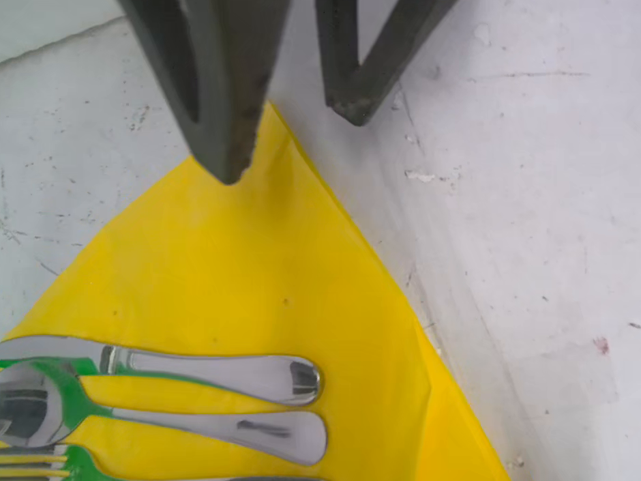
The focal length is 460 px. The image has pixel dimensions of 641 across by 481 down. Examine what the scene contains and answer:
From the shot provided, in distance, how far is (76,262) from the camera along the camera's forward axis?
0.805 ft

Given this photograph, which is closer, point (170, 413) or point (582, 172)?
point (582, 172)

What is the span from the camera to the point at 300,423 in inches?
6.71

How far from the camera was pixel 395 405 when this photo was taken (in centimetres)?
15.4

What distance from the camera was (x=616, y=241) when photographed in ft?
0.45

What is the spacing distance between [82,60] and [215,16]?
0.24m

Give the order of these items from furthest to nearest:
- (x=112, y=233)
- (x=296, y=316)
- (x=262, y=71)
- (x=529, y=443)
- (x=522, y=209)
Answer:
(x=112, y=233)
(x=296, y=316)
(x=522, y=209)
(x=529, y=443)
(x=262, y=71)

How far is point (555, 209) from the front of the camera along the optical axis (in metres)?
0.15

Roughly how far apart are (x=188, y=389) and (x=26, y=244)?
13.2 centimetres

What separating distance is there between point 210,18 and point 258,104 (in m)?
0.02

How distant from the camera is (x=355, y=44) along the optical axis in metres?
0.15

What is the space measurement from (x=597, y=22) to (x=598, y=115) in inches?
1.36

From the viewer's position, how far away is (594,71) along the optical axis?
15.4cm

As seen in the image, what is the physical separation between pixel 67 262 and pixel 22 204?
0.163 feet

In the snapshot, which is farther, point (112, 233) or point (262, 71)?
point (112, 233)

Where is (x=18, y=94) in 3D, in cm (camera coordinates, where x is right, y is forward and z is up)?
(-16.5, 31.0, 7.5)

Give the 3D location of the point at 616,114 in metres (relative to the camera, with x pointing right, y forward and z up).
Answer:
(0.102, 0.147, 0.041)

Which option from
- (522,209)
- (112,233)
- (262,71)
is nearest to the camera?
(262,71)

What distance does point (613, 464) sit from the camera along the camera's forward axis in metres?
0.12

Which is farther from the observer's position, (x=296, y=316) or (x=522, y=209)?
(x=296, y=316)

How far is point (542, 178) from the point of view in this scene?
15.4 centimetres

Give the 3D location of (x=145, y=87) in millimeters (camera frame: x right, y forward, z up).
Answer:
(-83, 262, 70)

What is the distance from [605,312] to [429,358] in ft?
0.20
